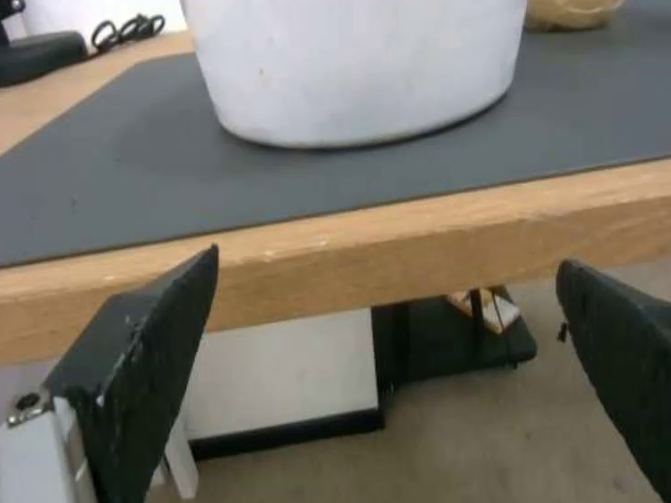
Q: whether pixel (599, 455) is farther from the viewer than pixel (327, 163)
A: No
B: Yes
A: B
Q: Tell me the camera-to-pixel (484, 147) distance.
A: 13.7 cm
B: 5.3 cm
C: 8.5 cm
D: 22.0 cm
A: D
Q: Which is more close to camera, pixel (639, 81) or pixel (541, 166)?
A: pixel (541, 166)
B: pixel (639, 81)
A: A
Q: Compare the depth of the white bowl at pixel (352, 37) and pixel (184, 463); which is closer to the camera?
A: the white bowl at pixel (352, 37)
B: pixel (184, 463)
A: A
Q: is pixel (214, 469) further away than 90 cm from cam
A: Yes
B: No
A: A
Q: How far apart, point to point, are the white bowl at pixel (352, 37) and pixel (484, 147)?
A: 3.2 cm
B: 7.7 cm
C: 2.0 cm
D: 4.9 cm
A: B
